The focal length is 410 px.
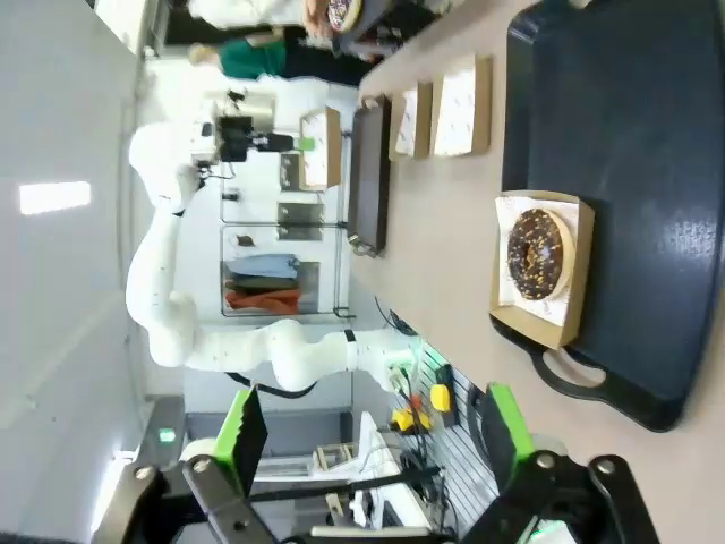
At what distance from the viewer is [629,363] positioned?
0.998 feet

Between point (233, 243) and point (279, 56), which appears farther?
point (233, 243)

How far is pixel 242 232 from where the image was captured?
4378 millimetres

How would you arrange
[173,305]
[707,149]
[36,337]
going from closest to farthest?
[707,149]
[173,305]
[36,337]

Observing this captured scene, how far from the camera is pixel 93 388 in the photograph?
9.652ft

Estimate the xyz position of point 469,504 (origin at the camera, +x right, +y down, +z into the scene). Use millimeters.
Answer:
(238, 502, 813)

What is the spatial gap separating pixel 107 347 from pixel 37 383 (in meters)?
1.342

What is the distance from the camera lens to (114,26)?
3094 mm

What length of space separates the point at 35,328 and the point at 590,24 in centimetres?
301.8

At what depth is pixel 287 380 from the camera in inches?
40.49

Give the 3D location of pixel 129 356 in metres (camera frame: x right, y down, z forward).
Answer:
(-2.584, 0.817, 3.978)

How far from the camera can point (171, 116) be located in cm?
396.5

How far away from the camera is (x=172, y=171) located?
26.21 inches

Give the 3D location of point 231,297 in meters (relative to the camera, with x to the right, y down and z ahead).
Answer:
(-1.483, 0.170, 4.441)

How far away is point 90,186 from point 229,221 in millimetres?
1653

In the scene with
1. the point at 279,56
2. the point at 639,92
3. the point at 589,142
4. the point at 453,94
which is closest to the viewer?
the point at 639,92

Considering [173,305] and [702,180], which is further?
[173,305]

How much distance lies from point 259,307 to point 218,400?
1290 mm

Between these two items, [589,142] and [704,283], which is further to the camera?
[589,142]

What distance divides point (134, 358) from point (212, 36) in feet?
12.423

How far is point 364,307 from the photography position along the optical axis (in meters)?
4.328

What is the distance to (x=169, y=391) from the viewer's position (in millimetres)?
4489

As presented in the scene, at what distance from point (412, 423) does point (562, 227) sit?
814mm
